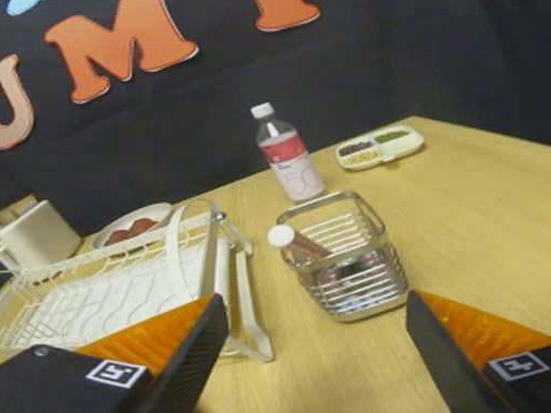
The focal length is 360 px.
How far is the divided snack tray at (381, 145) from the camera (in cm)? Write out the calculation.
Actual span ≈ 15.7 cm
Opposite edges: (338, 161), (421, 134)
Span in pixels = √((421 − 338)² + (161 − 134)²) = 87 px
Depth = focal length × actual span ÷ span in pixels = 360 × 15.7 ÷ 87 = 65.0 cm
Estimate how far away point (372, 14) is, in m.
0.729
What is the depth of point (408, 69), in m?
0.778
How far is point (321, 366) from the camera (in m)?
0.233
